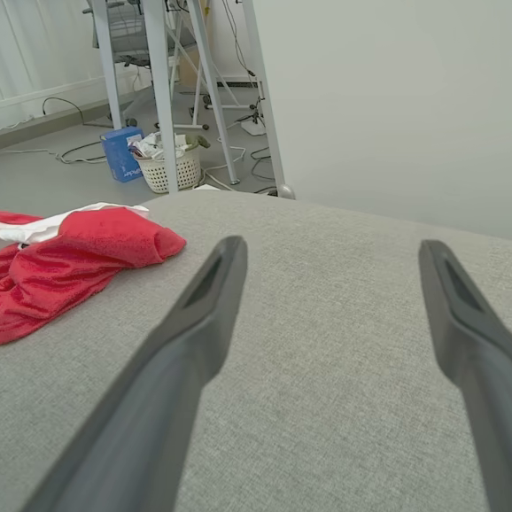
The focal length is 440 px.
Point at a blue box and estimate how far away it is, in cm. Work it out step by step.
Position in the image: (119, 138)
Endpoints: (119, 129), (133, 178)
Apparent size = √((133 - 119)² + (178 - 129)²) = 51 px
Physical size ≈ 20.3 cm
Distance = focal length × physical size / apparent size = 440 × 20.3 / 51 = 175.1 cm
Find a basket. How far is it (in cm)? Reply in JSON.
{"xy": [190, 160], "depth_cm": 160.3}
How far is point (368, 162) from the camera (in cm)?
74.7
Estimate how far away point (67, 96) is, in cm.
292.9
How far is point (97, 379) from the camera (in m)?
0.31
